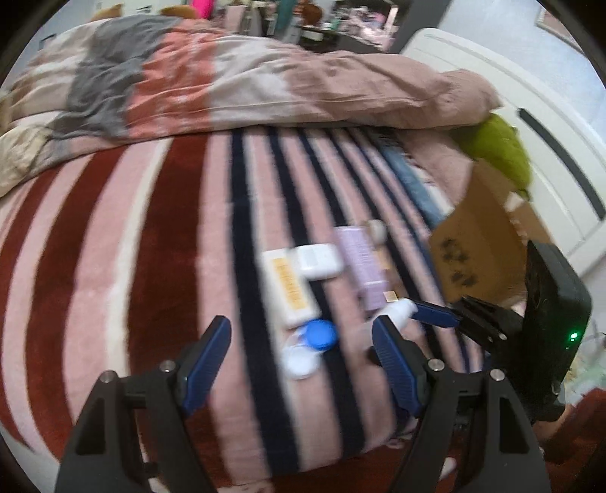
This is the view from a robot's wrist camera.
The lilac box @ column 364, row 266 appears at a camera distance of two hundred forty-nine millimetres.
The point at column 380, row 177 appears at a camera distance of four hundred thirty millimetres.
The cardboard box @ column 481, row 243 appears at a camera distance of two hundred thirty-six millimetres.
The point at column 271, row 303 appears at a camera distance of two hundred twenty millimetres.
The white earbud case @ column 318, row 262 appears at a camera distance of two hundred forty-eight millimetres.
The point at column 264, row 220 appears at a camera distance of two hundred seventy-six millimetres.
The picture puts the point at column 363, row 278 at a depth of two hundred thirty-nine millimetres.
